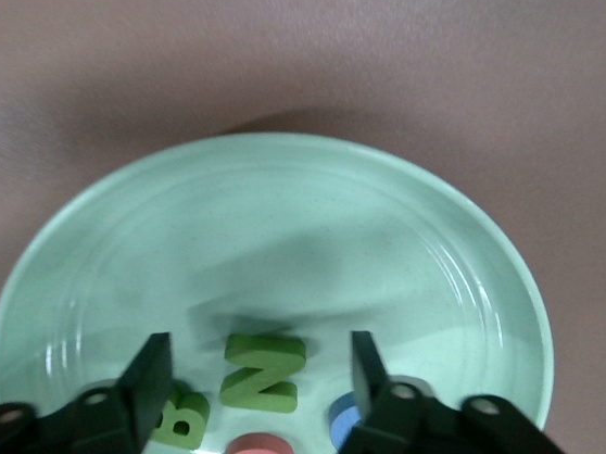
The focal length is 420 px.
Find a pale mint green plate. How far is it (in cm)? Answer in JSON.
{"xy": [265, 214], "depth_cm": 15.1}
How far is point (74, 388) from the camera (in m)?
0.16
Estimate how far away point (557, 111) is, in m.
0.14
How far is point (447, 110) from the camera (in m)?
0.14
